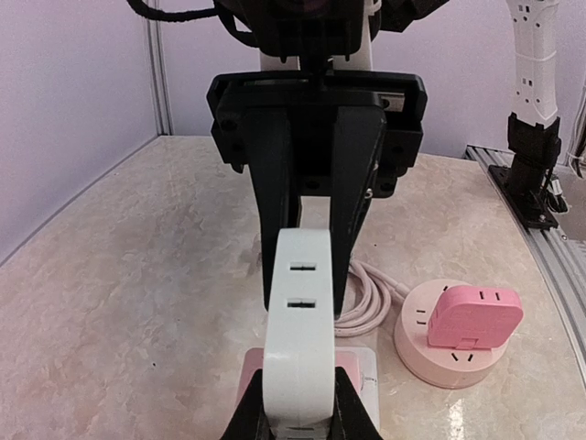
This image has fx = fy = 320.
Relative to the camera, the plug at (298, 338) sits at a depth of 2.8in.
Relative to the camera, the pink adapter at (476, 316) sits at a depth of 7.4in.
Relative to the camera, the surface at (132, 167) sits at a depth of 22.2in.
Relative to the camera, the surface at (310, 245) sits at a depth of 3.6in.
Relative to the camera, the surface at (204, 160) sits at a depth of 22.5in.
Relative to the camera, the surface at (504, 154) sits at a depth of 24.6in.
